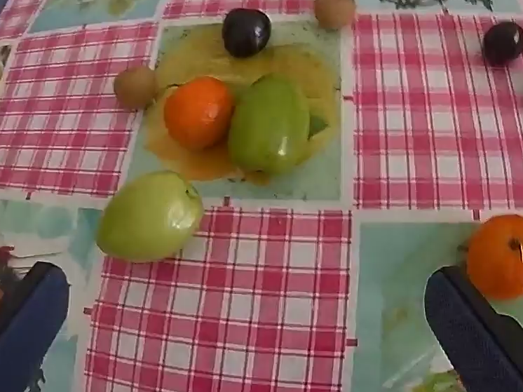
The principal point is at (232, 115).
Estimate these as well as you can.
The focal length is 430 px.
What are the camera-frame x, y, z coordinates of the green mango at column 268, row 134, in inches? The axes are x right, y down, z forward.
=> (0.5, -0.1, 7.5)
